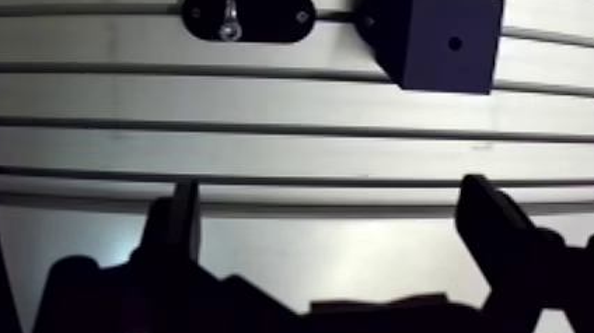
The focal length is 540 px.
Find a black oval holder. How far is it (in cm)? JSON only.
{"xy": [248, 13], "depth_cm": 40.6}
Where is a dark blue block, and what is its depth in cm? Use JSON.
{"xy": [433, 37], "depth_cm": 35.7}
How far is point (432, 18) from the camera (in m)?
0.35
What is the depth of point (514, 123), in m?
0.46
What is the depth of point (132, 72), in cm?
44.1
